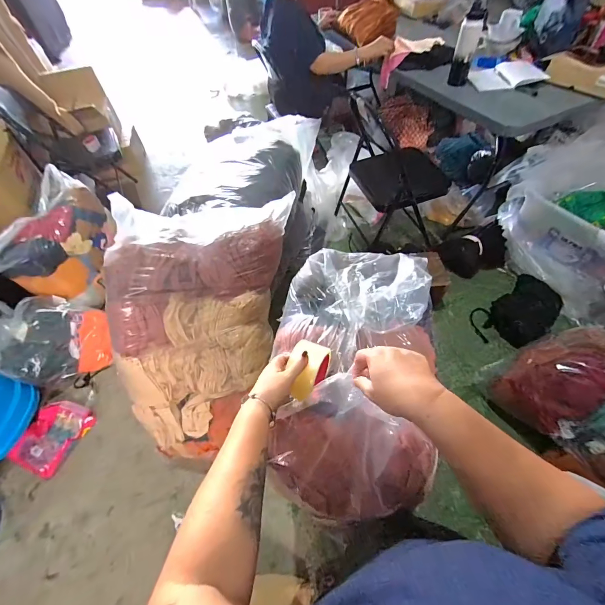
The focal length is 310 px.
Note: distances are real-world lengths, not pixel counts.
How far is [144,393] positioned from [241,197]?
2.546 ft

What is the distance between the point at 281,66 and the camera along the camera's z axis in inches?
67.87

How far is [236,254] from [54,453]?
1.16 m

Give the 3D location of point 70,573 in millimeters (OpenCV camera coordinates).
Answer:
(-808, 940, 1084)

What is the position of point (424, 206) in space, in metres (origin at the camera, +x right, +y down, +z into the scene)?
(0.737, -0.582, 1.886)

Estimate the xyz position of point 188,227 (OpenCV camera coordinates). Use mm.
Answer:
(-386, -255, 1052)

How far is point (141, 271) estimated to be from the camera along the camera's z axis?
3.072 feet

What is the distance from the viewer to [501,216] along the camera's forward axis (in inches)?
66.94

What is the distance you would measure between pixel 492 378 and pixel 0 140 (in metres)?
2.67

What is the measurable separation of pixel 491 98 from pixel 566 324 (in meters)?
1.10

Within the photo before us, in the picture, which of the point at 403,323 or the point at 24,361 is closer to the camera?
the point at 403,323

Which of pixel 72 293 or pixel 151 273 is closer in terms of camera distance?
pixel 151 273

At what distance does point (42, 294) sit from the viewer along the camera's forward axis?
1.48m

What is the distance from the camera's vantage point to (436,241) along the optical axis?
1757 mm

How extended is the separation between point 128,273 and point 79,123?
1.84 meters

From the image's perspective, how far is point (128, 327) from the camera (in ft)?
3.09

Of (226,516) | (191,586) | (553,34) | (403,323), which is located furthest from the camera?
(553,34)

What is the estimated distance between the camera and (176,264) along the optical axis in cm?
91.7

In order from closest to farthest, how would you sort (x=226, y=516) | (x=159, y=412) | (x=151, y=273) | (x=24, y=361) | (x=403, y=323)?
(x=226, y=516) < (x=403, y=323) < (x=151, y=273) < (x=159, y=412) < (x=24, y=361)

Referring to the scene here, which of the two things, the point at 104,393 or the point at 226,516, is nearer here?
the point at 226,516

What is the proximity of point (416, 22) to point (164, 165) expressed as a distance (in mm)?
2056

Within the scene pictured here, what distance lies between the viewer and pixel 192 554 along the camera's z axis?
10.61 inches

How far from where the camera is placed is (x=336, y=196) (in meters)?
1.91
